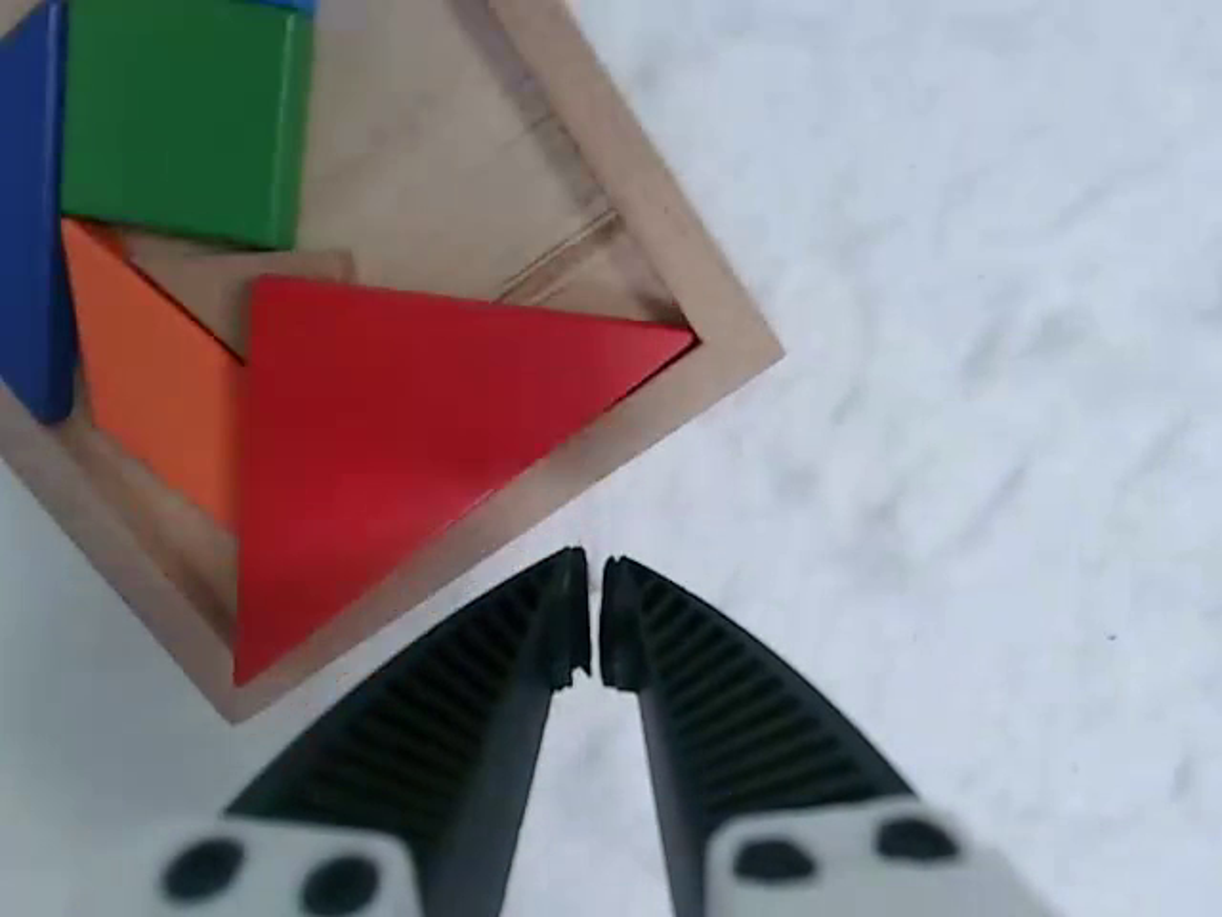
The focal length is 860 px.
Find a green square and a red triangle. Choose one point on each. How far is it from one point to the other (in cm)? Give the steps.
Green square: at (188, 90), depth ≈ 14.9 cm
Red triangle: at (396, 405), depth ≈ 15.2 cm
Gap across the image ≈ 6.4 cm
Depth gap = 15.2 - 14.9 = 0.3 cm
Total distance = √(gap across the image² + depth gap²) = √(6.4² + 0.3²) = 6.4 cm
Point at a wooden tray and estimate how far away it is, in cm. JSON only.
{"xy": [482, 163], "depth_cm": 15.5}
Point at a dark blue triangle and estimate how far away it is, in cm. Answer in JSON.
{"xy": [35, 304], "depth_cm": 15.9}
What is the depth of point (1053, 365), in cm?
16.2
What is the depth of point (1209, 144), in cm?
15.4
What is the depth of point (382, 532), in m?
0.16
